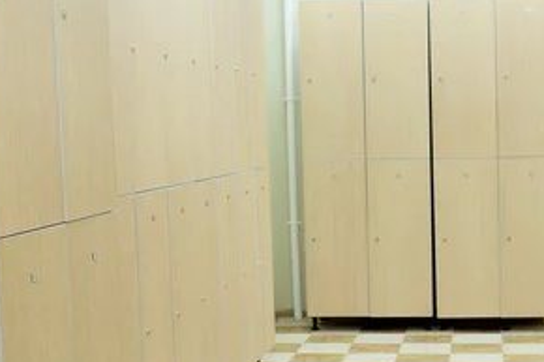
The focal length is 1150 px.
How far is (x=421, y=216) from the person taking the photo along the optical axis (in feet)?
27.8

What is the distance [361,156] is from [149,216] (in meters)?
3.77

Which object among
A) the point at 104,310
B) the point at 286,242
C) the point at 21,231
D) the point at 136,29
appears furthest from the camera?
the point at 286,242

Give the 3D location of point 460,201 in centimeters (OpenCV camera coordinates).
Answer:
(138, 15, 839)

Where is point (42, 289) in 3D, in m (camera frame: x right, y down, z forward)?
(-0.61, 0.29, 3.12)

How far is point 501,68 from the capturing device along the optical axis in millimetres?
8261

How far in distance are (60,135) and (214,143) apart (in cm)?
293

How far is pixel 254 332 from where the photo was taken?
277 inches

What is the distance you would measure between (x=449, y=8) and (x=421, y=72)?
0.50m

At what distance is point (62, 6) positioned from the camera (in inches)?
131

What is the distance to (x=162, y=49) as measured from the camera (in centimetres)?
528

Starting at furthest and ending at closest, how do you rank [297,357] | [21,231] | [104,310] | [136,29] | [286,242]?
[286,242], [297,357], [136,29], [104,310], [21,231]

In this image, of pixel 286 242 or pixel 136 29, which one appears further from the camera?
pixel 286 242

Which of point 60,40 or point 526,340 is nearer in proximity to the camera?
point 60,40

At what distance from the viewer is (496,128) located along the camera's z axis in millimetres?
8315

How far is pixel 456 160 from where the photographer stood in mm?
8400

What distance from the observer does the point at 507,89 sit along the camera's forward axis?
8272 mm

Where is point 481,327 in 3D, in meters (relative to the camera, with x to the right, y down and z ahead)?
(1.57, 1.10, 8.54)

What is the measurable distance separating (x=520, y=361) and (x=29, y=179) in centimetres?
500

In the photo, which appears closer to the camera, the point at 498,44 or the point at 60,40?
the point at 60,40

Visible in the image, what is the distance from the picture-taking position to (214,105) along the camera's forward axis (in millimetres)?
6197

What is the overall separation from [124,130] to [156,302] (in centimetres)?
87

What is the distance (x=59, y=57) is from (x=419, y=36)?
17.8ft
